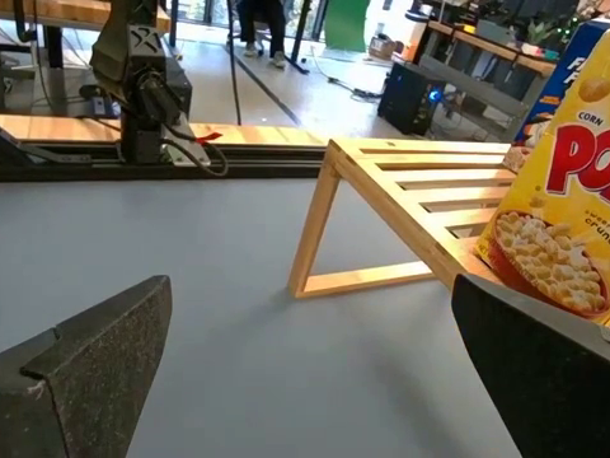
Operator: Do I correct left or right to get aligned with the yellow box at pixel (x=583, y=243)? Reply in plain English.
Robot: To bring the tool in line with the yellow box, nudge it right.
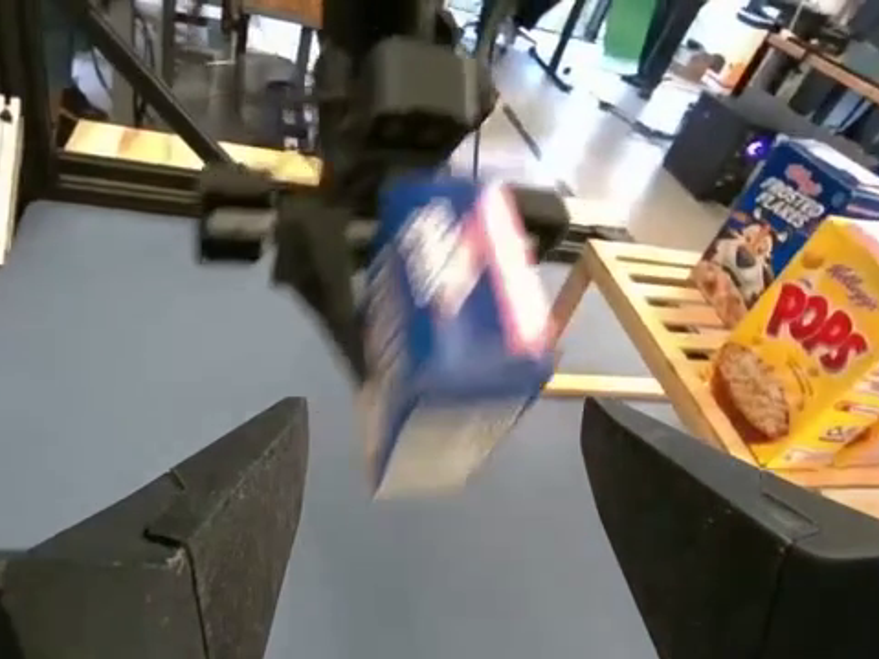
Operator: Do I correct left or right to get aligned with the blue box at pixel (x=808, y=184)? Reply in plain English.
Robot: To bring the tool in line with the blue box at pixel (x=808, y=184), nudge it right.
